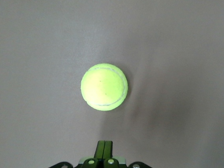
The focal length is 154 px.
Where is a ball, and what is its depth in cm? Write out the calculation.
Position in the image: (104, 87)
Edge pixels: (80, 87), (128, 87)
Apparent size = 128 - 80 = 48 px
Real size: about 6.8 cm
Depth = focal length * real size / apparent size = 154 * 6.8 / 48 = 21.8 cm
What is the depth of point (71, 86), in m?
0.254
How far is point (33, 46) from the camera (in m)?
0.249
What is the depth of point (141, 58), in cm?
24.6
